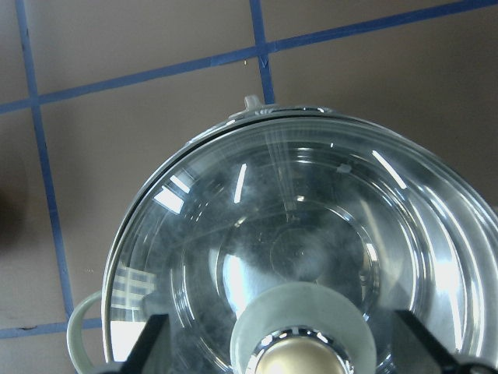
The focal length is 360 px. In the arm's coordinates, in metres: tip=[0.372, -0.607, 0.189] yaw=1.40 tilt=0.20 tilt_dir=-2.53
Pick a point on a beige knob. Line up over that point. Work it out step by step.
Beige knob: pixel (298, 354)
Going straight down, the gripper lands at: (278, 320)
Gap right in the picture ≈ 0.009 m
Gap up in the picture ≈ -0.007 m
Picture right, in the arm's axes = (cos(yaw), sin(yaw)) = (cos(1.40), sin(1.40)) = (0.170, 0.985)
Picture up, in the arm's axes = (-sin(yaw), cos(yaw)) = (-0.985, 0.170)
Move = gap right · picture right + gap up · picture up = 0.009 · (0.170, 0.985) + (-0.007) · (-0.985, 0.170) = (0.008, 0.008) m
Target = tip + move = (0.372, -0.607) + (0.008, 0.008) = (0.380, -0.599) m
Distance to move = √(0.008² + 0.008²) = 0.011 m
Already lined up (within 0.02 m)? 0.011 < 0.02, so yes
